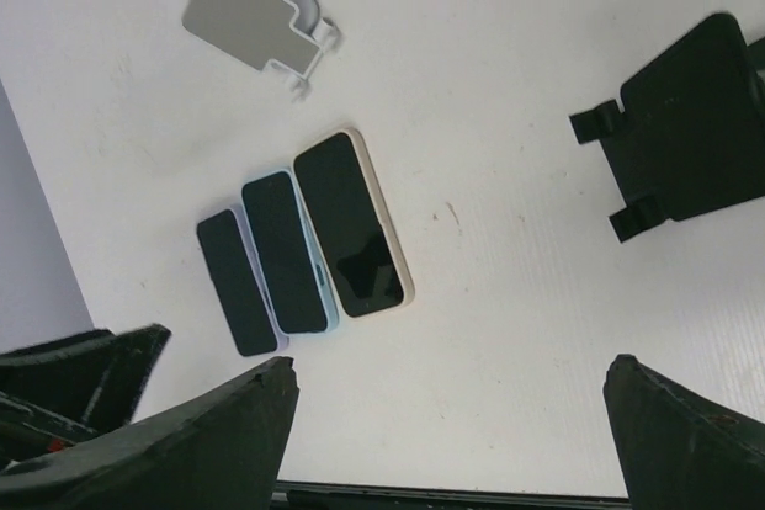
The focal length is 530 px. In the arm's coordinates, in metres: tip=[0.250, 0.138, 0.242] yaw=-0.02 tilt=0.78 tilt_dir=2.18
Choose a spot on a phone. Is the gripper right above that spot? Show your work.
Phone: pixel (331, 165)
Spot straight below the gripper: (638, 244)
Error right in the image ≈ -0.244 m
Error up in the image ≈ 0.047 m
Image right, in the arm's axes = (cos(yaw), sin(yaw)) = (cos(-0.02), sin(-0.02)) = (1.000, -0.020)
Image up, in the arm's axes = (-sin(yaw), cos(yaw)) = (0.020, 1.000)
Move = error right · image right + error up · image up = -0.244 · (1.000, -0.020) + 0.047 · (0.020, 1.000) = (-0.243, 0.052) m
New position = tip + move = (0.250, 0.138) + (-0.243, 0.052) = (0.007, 0.190) m
Length of the move = √((-0.243)² + 0.052²) = 0.249 m
Lined up (within 0.02 m)? 0.249 ≥ 0.02, so no
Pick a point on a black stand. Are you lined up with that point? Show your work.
Black stand: pixel (727, 120)
Spot straight below the gripper: (638, 244)
Error right in the image ≈ 0.052 m
Error up in the image ≈ 0.069 m
Image right, in the arm's axes = (cos(yaw), sin(yaw)) = (cos(-0.02), sin(-0.02)) = (1.000, -0.020)
Image up, in the arm's axes = (-sin(yaw), cos(yaw)) = (0.020, 1.000)
Move = error right · image right + error up · image up = 0.052 · (1.000, -0.020) + 0.069 · (0.020, 1.000) = (0.053, 0.068) m
New position = tip + move = (0.250, 0.138) + (0.053, 0.068) = (0.303, 0.206) m
Length of the move = √(0.053² + 0.068²) = 0.086 m
Lined up (within 0.02 m)? 0.086 ≥ 0.02, so no
